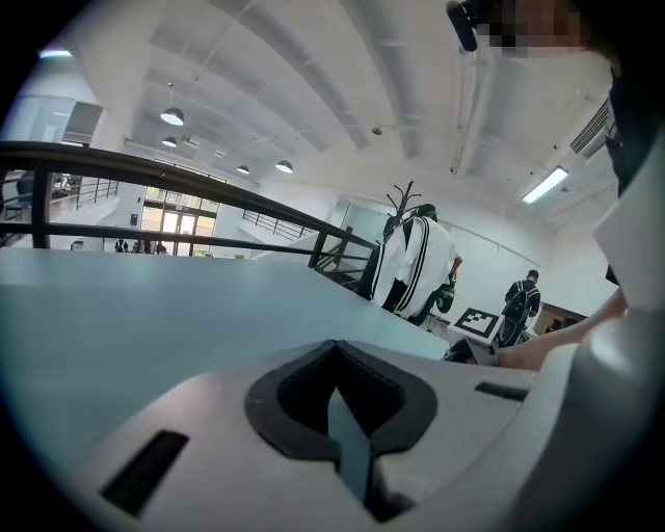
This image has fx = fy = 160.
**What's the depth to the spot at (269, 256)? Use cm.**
Estimated at 251.9 centimetres.

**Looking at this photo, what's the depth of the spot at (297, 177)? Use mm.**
It's about 5196 millimetres away.

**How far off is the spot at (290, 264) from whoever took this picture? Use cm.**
Approximately 78.6 centimetres.

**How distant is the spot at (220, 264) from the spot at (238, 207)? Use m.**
They're about 0.271 metres apart.

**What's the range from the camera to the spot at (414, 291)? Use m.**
It's 0.654 metres away.

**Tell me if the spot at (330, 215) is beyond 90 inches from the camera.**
yep

